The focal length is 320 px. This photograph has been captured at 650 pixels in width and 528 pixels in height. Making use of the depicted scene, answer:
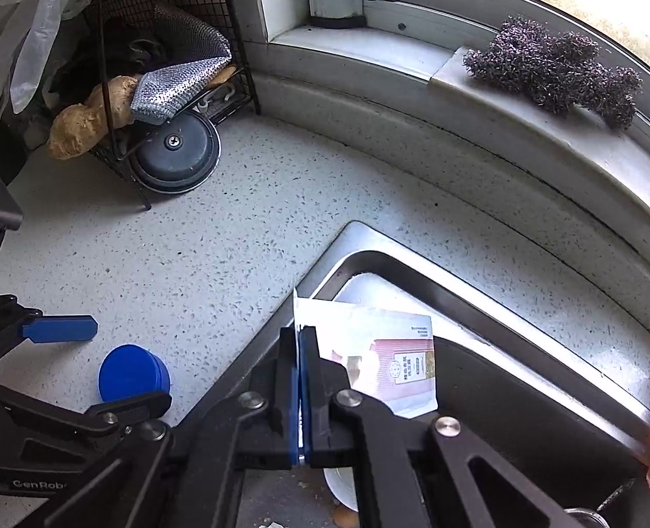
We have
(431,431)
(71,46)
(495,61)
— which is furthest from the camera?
(71,46)

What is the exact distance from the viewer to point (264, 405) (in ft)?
0.26

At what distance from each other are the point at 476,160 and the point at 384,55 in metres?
0.12

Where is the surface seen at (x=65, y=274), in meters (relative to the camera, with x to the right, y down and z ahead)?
(-0.235, 0.012, 0.215)

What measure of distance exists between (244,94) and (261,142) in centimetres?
8.3

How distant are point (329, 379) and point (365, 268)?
0.15 meters

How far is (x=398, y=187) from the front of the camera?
26.3cm

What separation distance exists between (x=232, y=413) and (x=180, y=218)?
0.687ft

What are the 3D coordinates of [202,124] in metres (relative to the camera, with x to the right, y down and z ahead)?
(-0.118, -0.138, 0.271)

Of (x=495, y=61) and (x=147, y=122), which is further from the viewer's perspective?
(x=147, y=122)

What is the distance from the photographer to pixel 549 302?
216 mm

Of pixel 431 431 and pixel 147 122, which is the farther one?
pixel 147 122

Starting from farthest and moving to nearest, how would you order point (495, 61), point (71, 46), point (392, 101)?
1. point (71, 46)
2. point (392, 101)
3. point (495, 61)

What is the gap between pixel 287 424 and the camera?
0.07 m

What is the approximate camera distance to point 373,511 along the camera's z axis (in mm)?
45

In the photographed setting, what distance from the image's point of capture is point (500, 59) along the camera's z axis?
0.17 meters

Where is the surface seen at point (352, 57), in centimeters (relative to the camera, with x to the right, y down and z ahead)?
(2.7, -17.2, 22.3)

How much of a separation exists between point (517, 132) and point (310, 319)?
0.628 ft

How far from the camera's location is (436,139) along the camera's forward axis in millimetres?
230

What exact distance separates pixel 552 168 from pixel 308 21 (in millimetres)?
290

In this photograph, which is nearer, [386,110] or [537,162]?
[537,162]

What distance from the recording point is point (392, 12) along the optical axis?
22.9 cm

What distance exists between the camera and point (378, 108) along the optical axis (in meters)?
0.24
